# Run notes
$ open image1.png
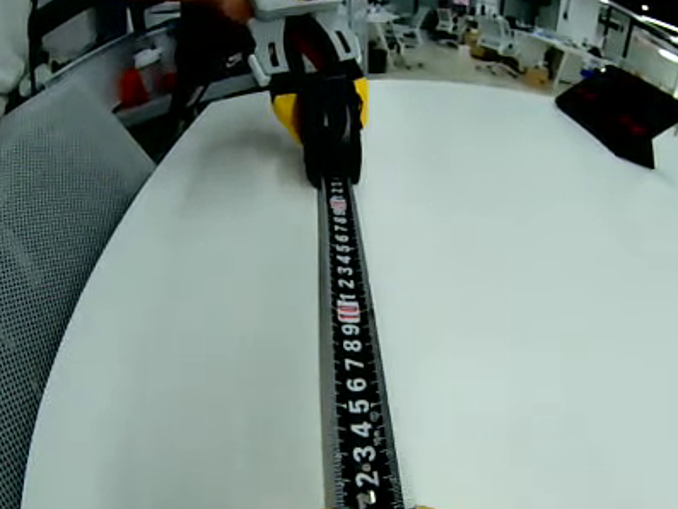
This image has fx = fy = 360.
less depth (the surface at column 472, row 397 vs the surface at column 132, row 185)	The surface at column 472, row 397.
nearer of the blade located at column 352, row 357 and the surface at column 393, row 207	The blade located at column 352, row 357.
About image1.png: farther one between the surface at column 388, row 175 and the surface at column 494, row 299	The surface at column 388, row 175.
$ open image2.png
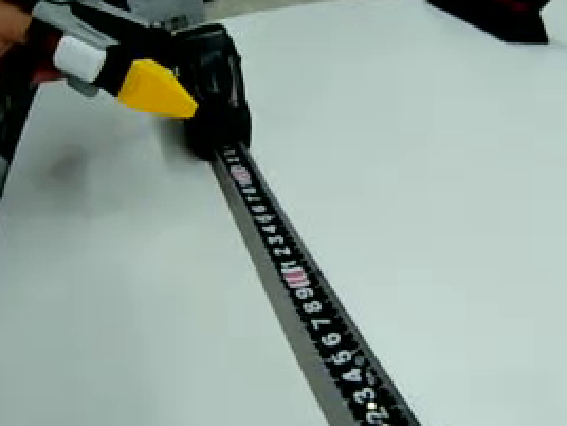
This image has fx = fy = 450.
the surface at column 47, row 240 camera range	28cm.
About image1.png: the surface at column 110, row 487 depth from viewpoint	12cm.
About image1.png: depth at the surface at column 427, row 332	18cm.
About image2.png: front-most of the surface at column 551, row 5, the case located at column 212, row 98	The case located at column 212, row 98.
